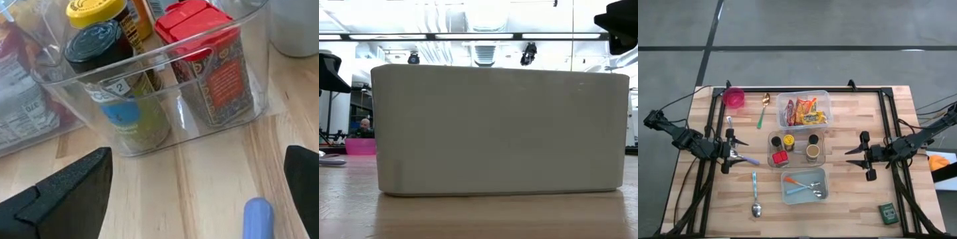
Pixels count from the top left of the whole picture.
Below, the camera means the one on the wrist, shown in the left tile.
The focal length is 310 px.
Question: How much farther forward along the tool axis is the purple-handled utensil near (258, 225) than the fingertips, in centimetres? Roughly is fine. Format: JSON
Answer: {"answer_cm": 6}

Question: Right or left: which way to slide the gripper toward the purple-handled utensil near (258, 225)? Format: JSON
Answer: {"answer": "right"}

